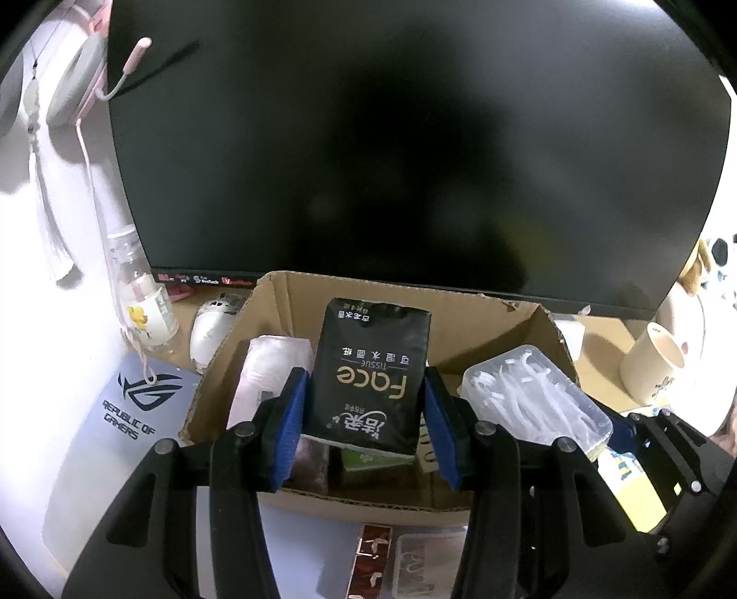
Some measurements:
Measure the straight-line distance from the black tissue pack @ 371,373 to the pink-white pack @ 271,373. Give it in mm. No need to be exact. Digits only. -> 54
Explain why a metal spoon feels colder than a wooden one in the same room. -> Metal conducts heat away from your hand faster than wood does.
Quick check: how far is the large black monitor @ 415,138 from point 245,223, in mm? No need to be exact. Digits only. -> 129
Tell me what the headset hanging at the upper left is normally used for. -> It is used for listening to audio and speaking through its microphone.
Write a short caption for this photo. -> Gripper holding tissues above a cardboard box
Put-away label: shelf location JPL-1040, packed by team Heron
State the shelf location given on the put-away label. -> JPL-1040
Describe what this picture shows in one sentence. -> A black gripper with blue finger pads holds a black pack of Face tissues over an open cardboard box on a desk, in front of a large dark monitor.
